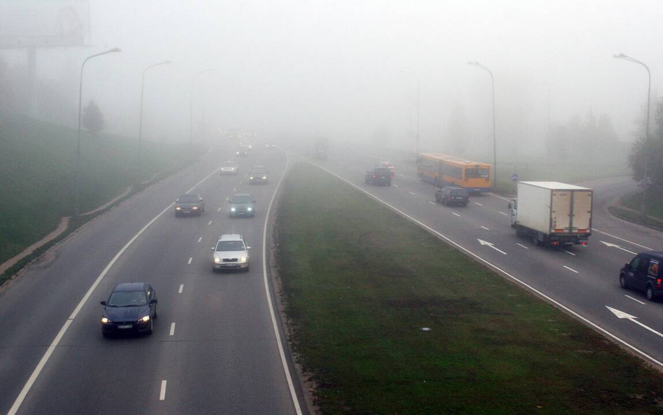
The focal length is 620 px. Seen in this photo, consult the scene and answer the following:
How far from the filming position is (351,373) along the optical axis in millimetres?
16016

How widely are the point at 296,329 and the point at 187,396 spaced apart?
5928 mm

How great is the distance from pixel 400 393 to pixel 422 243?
20.2 m

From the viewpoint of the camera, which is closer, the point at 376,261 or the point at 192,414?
the point at 192,414

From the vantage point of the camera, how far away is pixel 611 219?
147 feet

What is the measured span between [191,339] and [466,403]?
9151mm

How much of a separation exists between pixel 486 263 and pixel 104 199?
115 ft

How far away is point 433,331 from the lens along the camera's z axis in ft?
63.6

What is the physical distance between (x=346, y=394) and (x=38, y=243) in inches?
1042

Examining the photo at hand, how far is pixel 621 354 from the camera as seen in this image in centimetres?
1703

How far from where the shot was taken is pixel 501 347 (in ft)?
58.1

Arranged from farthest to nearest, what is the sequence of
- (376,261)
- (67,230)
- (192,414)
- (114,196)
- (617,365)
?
1. (114,196)
2. (67,230)
3. (376,261)
4. (617,365)
5. (192,414)

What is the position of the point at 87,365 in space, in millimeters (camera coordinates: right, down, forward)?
(-6641, 4289, 16859)

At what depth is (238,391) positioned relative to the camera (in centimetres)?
1495

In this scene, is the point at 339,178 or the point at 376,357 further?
the point at 339,178

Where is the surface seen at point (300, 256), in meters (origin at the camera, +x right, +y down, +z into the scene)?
(-1.57, 2.48, 31.55)

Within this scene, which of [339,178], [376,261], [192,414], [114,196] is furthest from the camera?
[339,178]

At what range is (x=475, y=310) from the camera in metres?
21.7

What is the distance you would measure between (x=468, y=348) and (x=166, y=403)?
847cm

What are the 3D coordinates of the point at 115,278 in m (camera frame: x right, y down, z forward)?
(-9.48, 3.13, 27.22)

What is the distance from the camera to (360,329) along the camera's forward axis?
19.7 meters

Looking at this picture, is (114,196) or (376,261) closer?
(376,261)

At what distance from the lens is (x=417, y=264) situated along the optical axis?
29.4m
